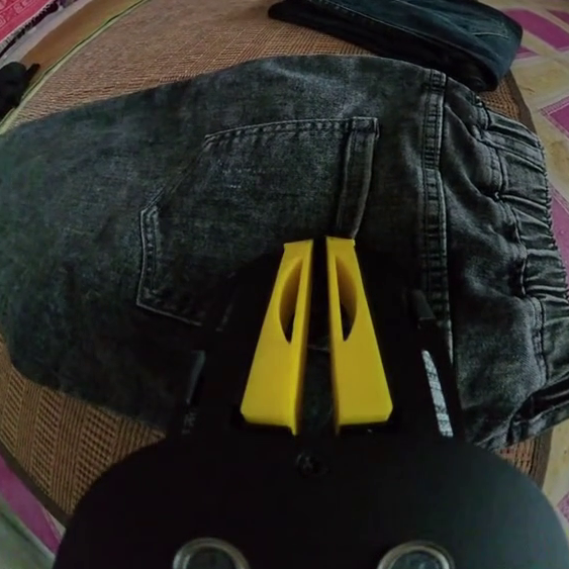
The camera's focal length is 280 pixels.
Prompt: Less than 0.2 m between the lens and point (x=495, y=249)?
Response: yes

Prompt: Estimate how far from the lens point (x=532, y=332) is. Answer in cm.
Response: 12.3 cm

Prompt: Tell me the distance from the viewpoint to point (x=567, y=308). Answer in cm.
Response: 12.2 cm

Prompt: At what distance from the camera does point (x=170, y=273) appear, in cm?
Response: 21.3 cm

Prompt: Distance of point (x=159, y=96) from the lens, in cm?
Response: 28.1 cm

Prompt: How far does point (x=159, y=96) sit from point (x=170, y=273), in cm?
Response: 23.1 cm

